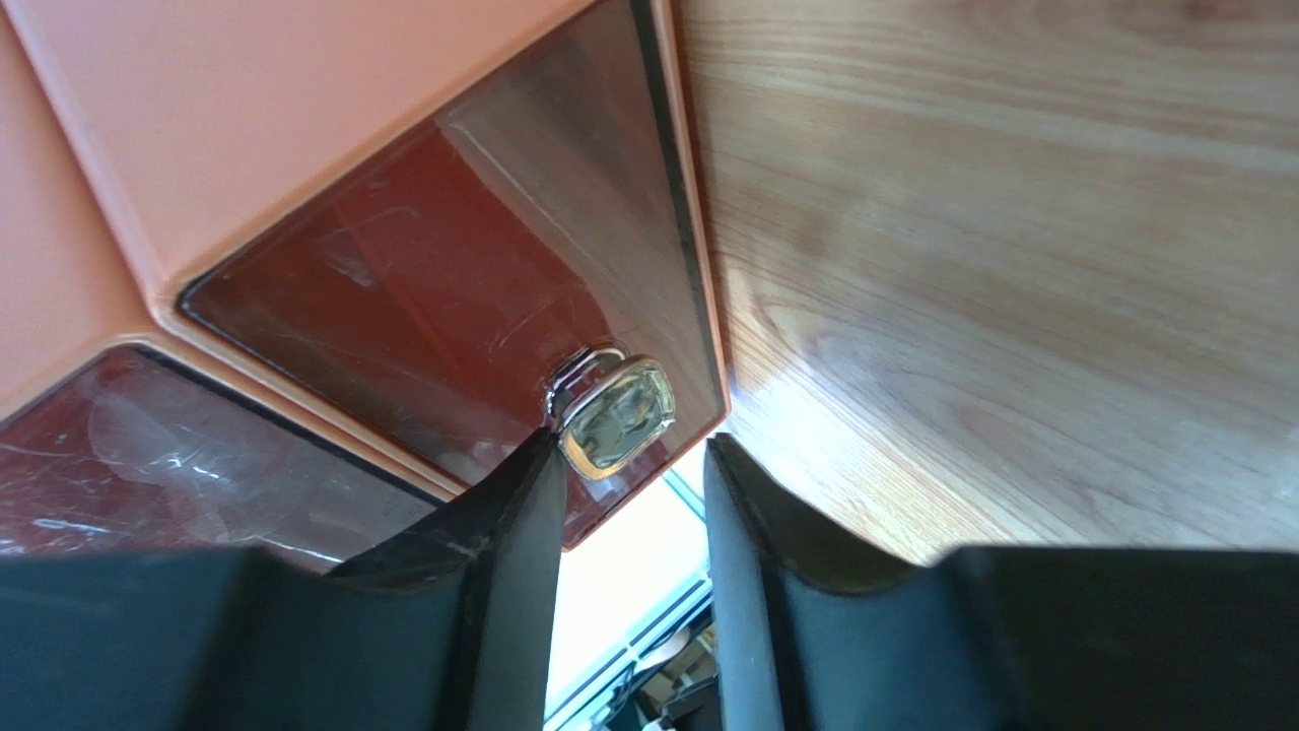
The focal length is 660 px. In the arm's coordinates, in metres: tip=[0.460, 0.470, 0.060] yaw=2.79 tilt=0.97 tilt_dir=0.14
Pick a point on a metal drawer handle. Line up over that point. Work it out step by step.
Metal drawer handle: at (610, 414)
Where the gripper would land: (768, 336)
Error right in the image ≈ -0.004 m
Error up in the image ≈ 0.020 m (measured in the arm's xy plane; from this camera angle, the point appears below the landing spot)
Image right, in the arm's axes = (cos(yaw), sin(yaw)) = (cos(2.79), sin(2.79)) = (-0.939, 0.344)
Image up, in the arm's axes = (-sin(yaw), cos(yaw)) = (-0.344, -0.939)
Move = error right * image right + error up * image up = -0.004 * (-0.939, 0.344) + 0.020 * (-0.344, -0.939) = (-0.003, -0.020) m
New position = tip + move = (0.460, 0.470) + (-0.003, -0.020) = (0.457, 0.450) m
Distance to move = sqrt((-0.003)^2 + (-0.020)^2) = 0.02022 m
Lined up before the move (within 0.02 m)? 0.02022 >= 0.02, so no
